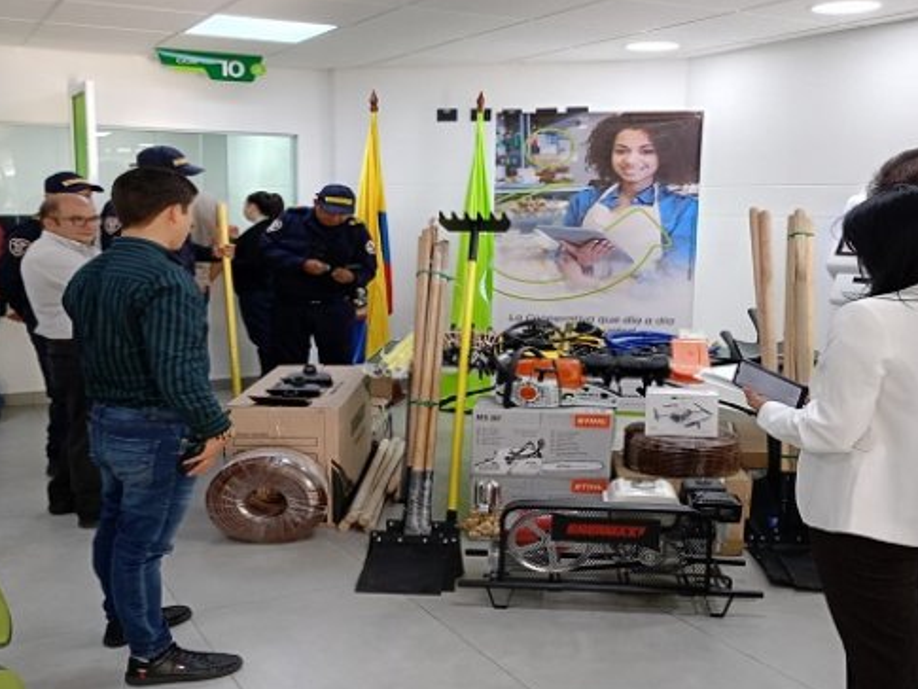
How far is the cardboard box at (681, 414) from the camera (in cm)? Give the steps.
Edges: (644, 411), (720, 411)
Physical size ≈ 31.4 cm
Size in the image = 720 - 644 = 76 px
Focal length ≈ 890 px
Distance from the camera = focal length · physical size / size in the image = 890 · 31.4 / 76 = 367.7 cm
